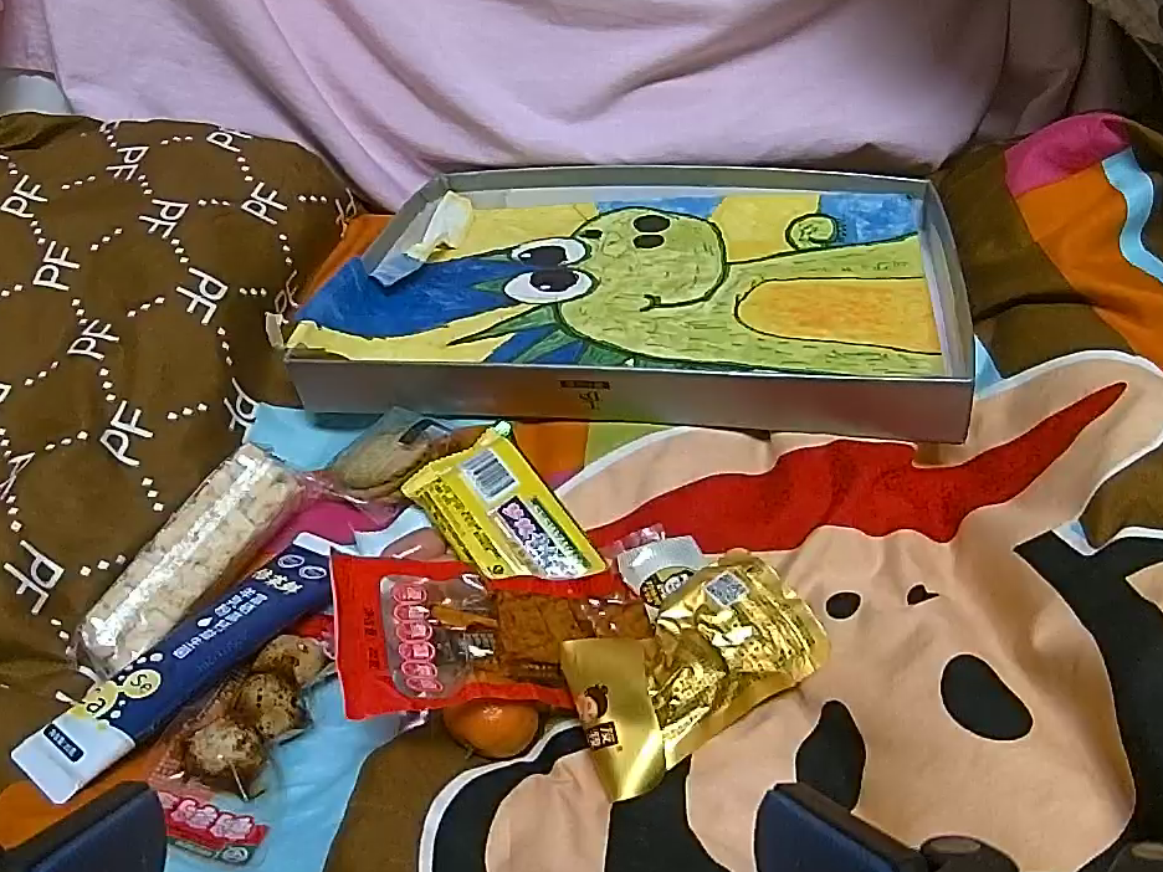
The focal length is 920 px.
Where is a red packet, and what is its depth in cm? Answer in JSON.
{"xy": [454, 651], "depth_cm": 34.5}
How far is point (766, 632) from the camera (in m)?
0.334
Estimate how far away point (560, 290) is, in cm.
53.7
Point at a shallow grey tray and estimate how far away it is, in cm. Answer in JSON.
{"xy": [957, 302], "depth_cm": 40.9}
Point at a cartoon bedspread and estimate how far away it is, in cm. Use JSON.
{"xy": [1076, 651], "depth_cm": 25.7}
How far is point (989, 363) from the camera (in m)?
0.396
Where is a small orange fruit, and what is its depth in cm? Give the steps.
Location: (492, 727)
Edge pixels: (446, 730), (539, 730)
Apparent span = 539 - 446 = 93 px
Real span ~ 3.5 cm
Distance from the camera = focal length * real span / apparent span = 920 * 3.5 / 93 = 34.6 cm
